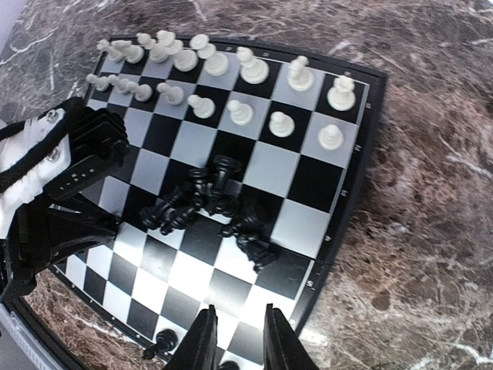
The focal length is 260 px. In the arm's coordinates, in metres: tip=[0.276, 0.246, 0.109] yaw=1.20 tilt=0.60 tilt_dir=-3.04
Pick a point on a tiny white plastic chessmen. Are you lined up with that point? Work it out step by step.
Tiny white plastic chessmen: at (341, 98)
Spot straight below the gripper: (277, 271)
Error right in the picture ≈ 0.047 m
Error up in the picture ≈ 0.114 m
Picture right, in the arm's axes = (cos(yaw), sin(yaw)) = (cos(1.20), sin(1.20)) = (0.362, 0.932)
Picture up, in the arm's axes = (-sin(yaw), cos(yaw)) = (-0.932, 0.362)
Move = error right · picture right + error up · picture up = 0.047 · (0.362, 0.932) + 0.114 · (-0.932, 0.362) = (-0.089, 0.085) m
Goal = tip + move = (0.276, 0.246) + (-0.089, 0.085) = (0.187, 0.331) m
Distance to move = √((-0.089)² + 0.085²) = 0.123 m
Lined up (within 0.02 m)? 0.123 ≥ 0.02, so no
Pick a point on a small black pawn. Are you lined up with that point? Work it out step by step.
Small black pawn: at (166, 339)
Spot straight below the gripper: (277, 271)
Error right in the picture ≈ -0.088 m
Error up in the picture ≈ -0.066 m
Picture right, in the arm's axes = (cos(yaw), sin(yaw)) = (cos(1.20), sin(1.20)) = (0.362, 0.932)
Picture up, in the arm's axes = (-sin(yaw), cos(yaw)) = (-0.932, 0.362)
Move = error right · picture right + error up · picture up = -0.088 · (0.362, 0.932) + (-0.066) · (-0.932, 0.362) = (0.030, -0.106) m
Goal = tip + move = (0.276, 0.246) + (0.030, -0.106) = (0.306, 0.140) m
Distance to move = √(0.030² + (-0.106)²) = 0.110 m
Lined up (within 0.02 m)? 0.110 ≥ 0.02, so no
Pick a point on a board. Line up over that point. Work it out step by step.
Board: at (149, 281)
Spot straight below the gripper: (277, 271)
Error right in the picture ≈ -0.105 m
Error up in the picture ≈ -0.018 m
Picture right, in the arm's axes = (cos(yaw), sin(yaw)) = (cos(1.20), sin(1.20)) = (0.362, 0.932)
Picture up, in the arm's axes = (-sin(yaw), cos(yaw)) = (-0.932, 0.362)
Move = error right · picture right + error up · picture up = -0.105 · (0.362, 0.932) + (-0.018) · (-0.932, 0.362) = (-0.021, -0.104) m
Goal = tip + move = (0.276, 0.246) + (-0.021, -0.104) = (0.255, 0.142) m
Distance to move = √((-0.021)² + (-0.104)²) = 0.106 m
Lined up before moving (within 0.02 m)? 0.106 ≥ 0.02, so no
